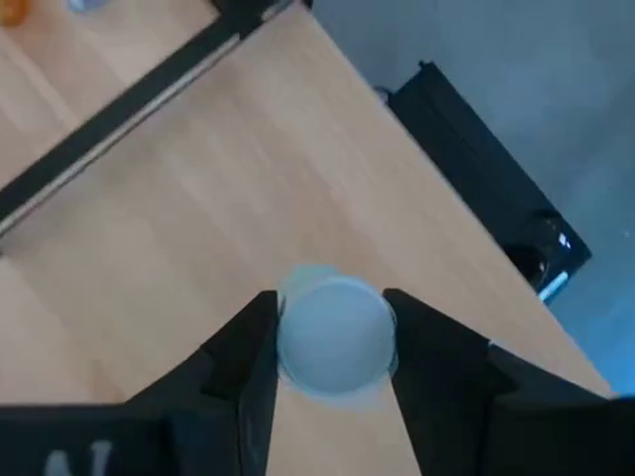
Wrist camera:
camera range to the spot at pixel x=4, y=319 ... 335mm
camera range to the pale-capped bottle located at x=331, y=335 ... 91mm
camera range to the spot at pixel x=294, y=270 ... 217mm
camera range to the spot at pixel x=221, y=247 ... 212mm
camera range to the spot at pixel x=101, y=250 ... 204mm
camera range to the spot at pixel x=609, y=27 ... 1274mm
